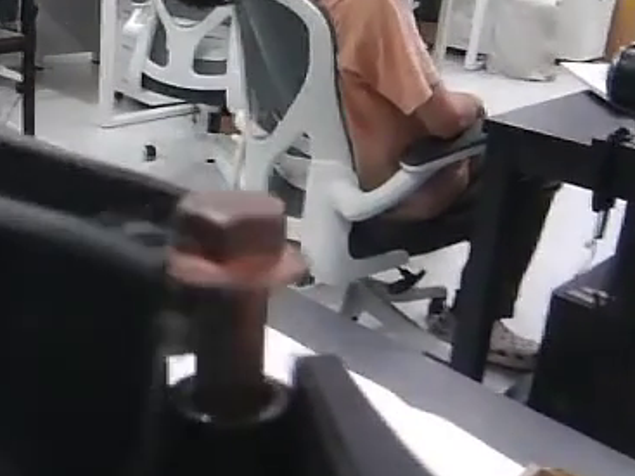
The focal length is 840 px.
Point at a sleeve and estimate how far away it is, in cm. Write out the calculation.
Pixel: (388, 54)
Opposite edges: (350, 69), (415, 30)
Size in the image = sqrt((415 - 350)^2 + (69 - 30)^2) = 76 px
True size: about 13.2 cm
Distance = focal length * true size / size in the image = 840 * 13.2 / 76 = 145.9 cm
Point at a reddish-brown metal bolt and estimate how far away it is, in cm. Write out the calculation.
Pixel: (229, 253)
Opposite edges: (237, 192), (237, 418)
Size in the image = 418 - 192 = 226 px
True size: about 2.9 cm
Distance = focal length * true size / size in the image = 840 * 2.9 / 226 = 10.8 cm
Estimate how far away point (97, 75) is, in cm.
444.1
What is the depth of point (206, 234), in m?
0.110
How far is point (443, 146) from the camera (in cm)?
155.9
